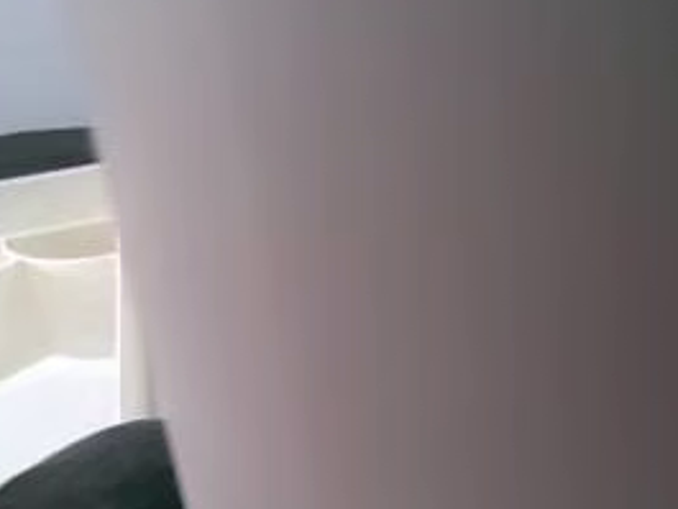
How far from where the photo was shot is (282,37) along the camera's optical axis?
0.046 m

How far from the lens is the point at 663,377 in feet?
0.147

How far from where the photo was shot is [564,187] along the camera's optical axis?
4.3cm

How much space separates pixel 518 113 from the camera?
0.139 ft

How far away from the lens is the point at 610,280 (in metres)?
0.044

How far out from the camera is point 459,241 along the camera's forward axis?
45 millimetres

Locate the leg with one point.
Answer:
(653,333)

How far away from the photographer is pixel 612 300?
0.044 meters

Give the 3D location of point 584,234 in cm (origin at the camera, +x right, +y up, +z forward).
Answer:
(1.0, 0.1, 4.3)

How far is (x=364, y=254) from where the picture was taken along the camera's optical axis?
4.8 centimetres
